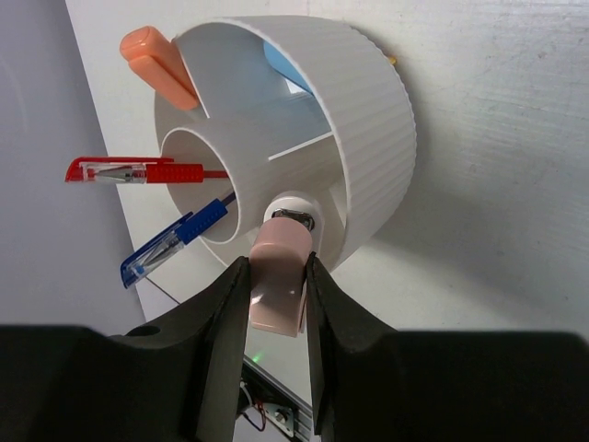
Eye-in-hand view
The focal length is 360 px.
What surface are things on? They are on a plain, light-colored surface.
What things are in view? White divided organizer, red pen, blue pen, orange object, pink-and-white object, light blue object, black gripper fingers
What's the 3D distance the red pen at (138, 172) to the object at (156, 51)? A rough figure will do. roughly 59 millimeters
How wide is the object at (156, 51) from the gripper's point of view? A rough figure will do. 23 millimeters wide.
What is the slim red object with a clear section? A pen
